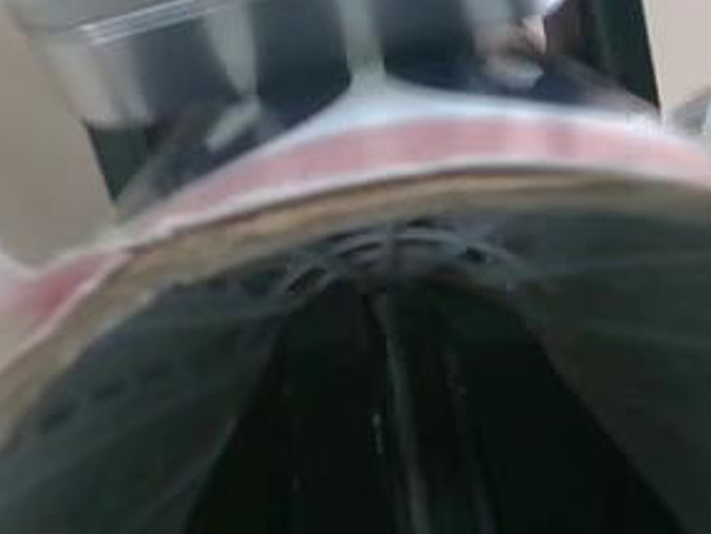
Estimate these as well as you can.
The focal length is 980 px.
Need depth of pixel 457,310 from the camera.
A. 3.9 cm B. 16.6 cm C. 8.0 cm
C. 8.0 cm
How far is pixel 580,425 from where the picture was taken?
A. 3.5 cm B. 7.0 cm C. 14.1 cm D. 28.1 cm
B. 7.0 cm
How far away from the viewer does pixel 472,373 sit?
A. 5.1 cm B. 15.8 cm C. 10.8 cm D. 7.4 cm
D. 7.4 cm
Find the depth of pixel 502,328.
A. 26.0 cm B. 4.3 cm C. 7.9 cm D. 14.3 cm
C. 7.9 cm
How much distance separates the camera from pixel 430,53?
A. 3.3 cm B. 6.8 cm C. 29.5 cm D. 14.2 cm
B. 6.8 cm
